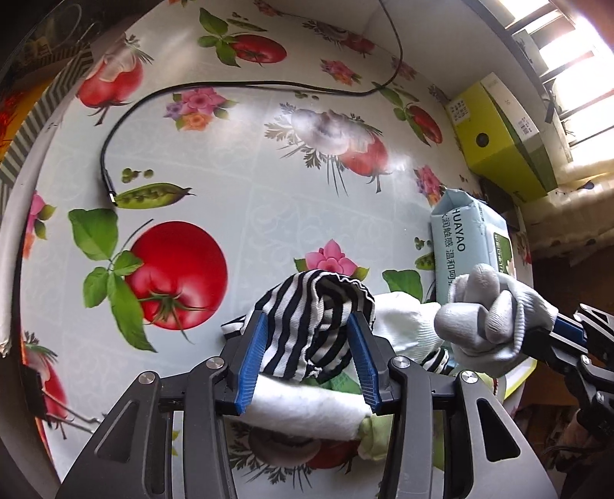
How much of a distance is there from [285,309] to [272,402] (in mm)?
49

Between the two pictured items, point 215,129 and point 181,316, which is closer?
point 181,316

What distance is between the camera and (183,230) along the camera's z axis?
13.5 centimetres

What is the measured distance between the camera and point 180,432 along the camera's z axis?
0.109 meters

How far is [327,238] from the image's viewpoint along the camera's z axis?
0.561 ft

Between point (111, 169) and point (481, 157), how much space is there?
0.446m

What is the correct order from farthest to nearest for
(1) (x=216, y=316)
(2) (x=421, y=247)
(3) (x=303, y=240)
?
(2) (x=421, y=247), (3) (x=303, y=240), (1) (x=216, y=316)

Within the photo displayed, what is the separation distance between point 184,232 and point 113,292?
0.063m

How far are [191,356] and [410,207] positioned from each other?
22.3 cm

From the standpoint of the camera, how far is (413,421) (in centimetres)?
4.8

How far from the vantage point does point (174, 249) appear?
0.430 feet

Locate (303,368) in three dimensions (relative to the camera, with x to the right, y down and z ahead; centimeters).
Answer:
(-0.1, 5.3, 10.4)

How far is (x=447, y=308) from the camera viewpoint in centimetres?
9.1

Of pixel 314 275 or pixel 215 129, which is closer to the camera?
pixel 314 275

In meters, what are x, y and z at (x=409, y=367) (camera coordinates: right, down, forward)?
(0.037, 0.038, 0.071)

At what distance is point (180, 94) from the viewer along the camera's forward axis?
14.5cm

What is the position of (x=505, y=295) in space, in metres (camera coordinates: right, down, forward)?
(0.098, 0.019, 0.084)

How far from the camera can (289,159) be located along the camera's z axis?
17.1 cm

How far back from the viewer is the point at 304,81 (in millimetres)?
196

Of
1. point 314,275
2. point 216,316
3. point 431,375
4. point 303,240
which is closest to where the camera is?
point 431,375

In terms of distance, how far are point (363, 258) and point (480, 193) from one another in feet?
0.922

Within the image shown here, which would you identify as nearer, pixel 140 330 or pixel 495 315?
pixel 495 315

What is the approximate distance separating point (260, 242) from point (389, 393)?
118 millimetres
